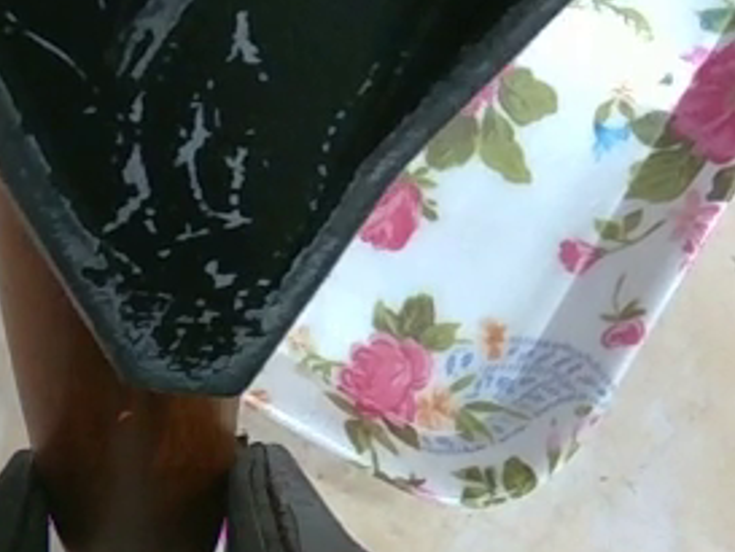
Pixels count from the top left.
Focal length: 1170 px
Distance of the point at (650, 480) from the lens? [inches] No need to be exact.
Maybe 10 inches.

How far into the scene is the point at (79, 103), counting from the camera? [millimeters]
The depth is 77 millimeters.

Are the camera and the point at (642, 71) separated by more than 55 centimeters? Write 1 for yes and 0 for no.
0

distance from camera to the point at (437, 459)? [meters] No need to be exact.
0.22 meters, roughly.

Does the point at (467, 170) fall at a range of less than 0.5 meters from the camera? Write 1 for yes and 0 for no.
1

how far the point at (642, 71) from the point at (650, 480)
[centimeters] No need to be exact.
The distance is about 8 centimeters.

